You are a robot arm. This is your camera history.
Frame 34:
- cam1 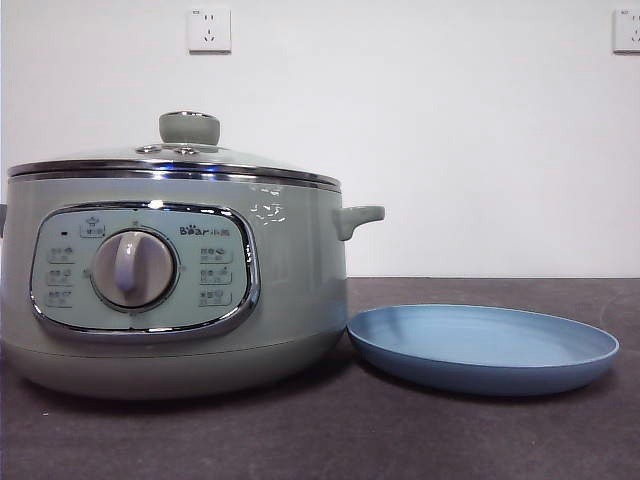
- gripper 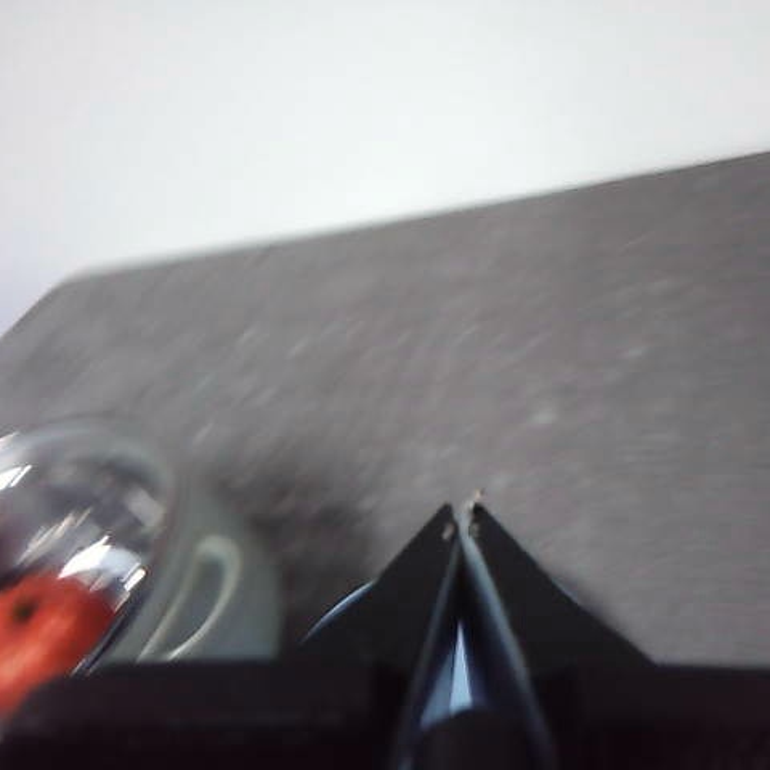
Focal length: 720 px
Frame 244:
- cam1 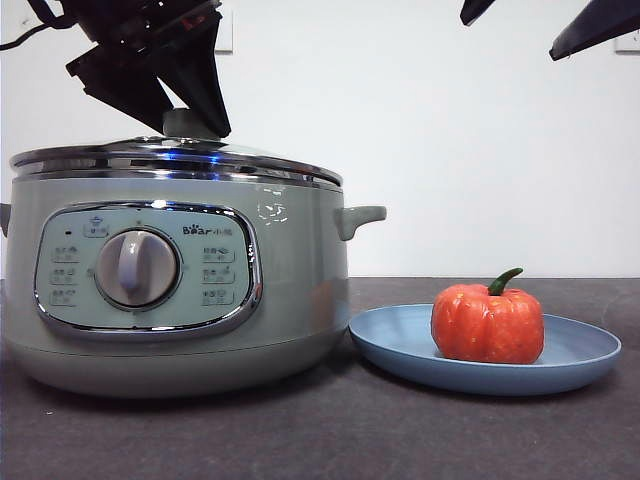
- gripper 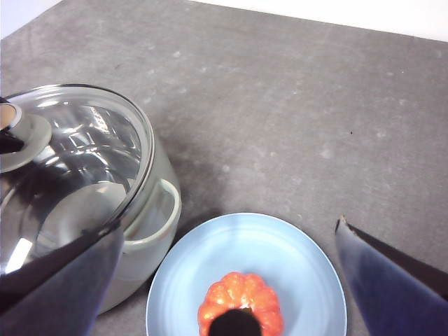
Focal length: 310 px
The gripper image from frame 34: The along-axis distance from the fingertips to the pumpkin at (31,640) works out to 19.2cm.
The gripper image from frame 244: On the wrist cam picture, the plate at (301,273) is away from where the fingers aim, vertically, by 16.4cm down.
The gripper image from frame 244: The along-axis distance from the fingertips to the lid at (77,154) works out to 27.4cm.
